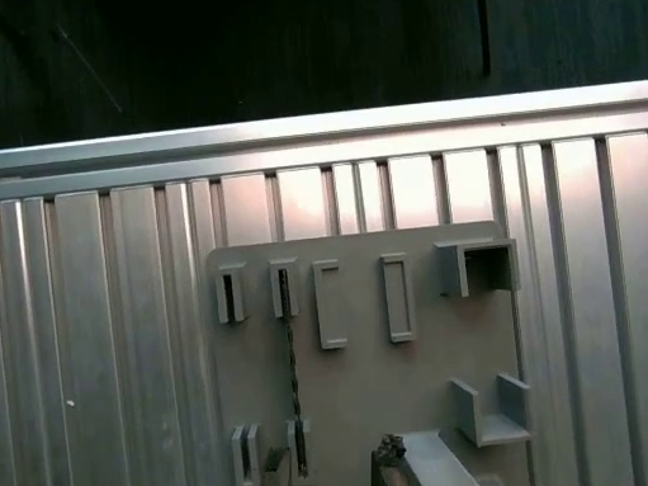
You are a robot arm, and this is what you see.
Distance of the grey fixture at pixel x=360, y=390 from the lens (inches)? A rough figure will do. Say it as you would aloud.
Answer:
fourteen inches
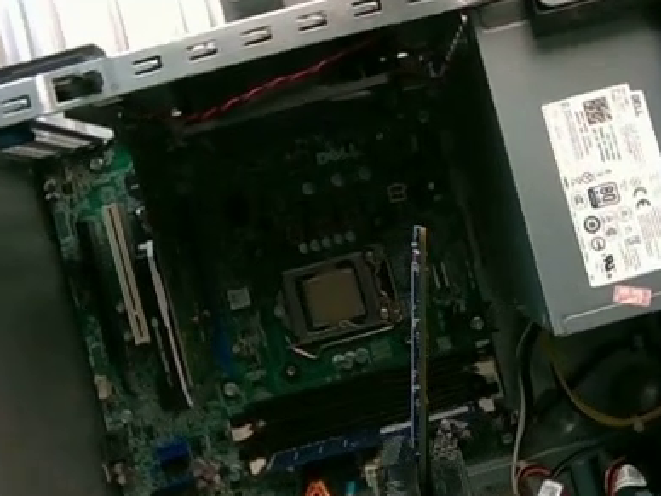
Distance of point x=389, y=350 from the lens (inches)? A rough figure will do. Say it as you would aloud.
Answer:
seventeen inches
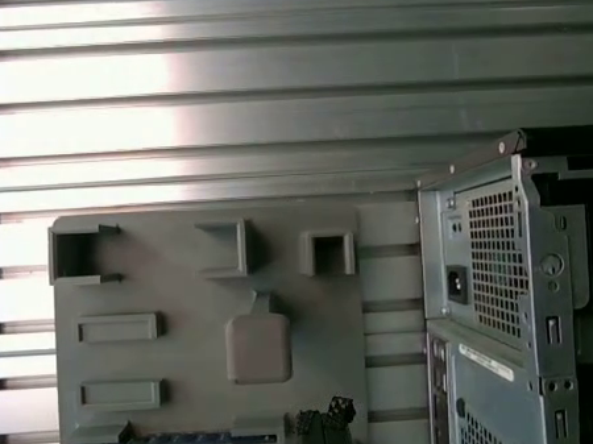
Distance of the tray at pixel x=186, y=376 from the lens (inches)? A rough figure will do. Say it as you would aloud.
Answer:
fourteen inches
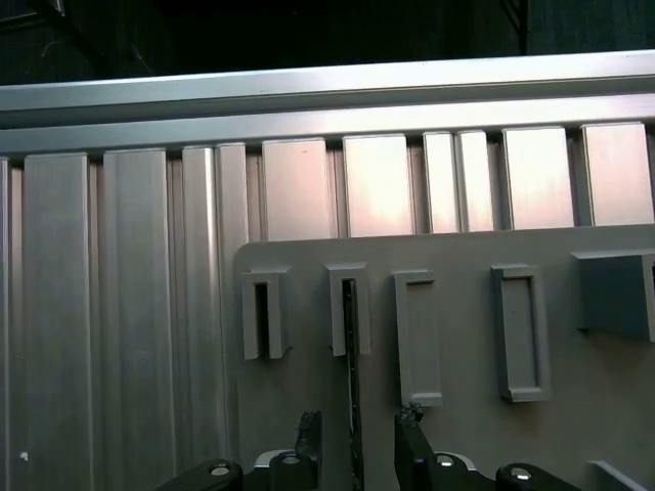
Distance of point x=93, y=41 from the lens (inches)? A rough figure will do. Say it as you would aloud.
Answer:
forty-two inches
